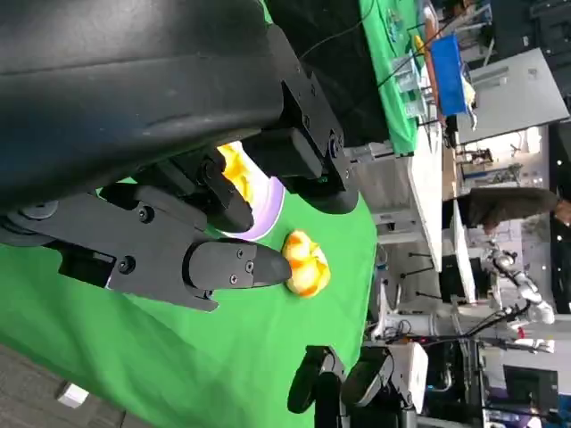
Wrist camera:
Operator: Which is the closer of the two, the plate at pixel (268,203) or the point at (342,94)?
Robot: The plate at pixel (268,203) is nearer the lens.
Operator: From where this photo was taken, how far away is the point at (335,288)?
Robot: I'd estimate 0.678 m.
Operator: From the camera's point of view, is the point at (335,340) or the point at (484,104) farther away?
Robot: The point at (484,104) lies farther out.
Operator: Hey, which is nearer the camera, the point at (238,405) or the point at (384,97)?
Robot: The point at (238,405) is nearer.
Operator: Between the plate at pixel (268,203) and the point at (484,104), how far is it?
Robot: Estimated: 1.283 m.
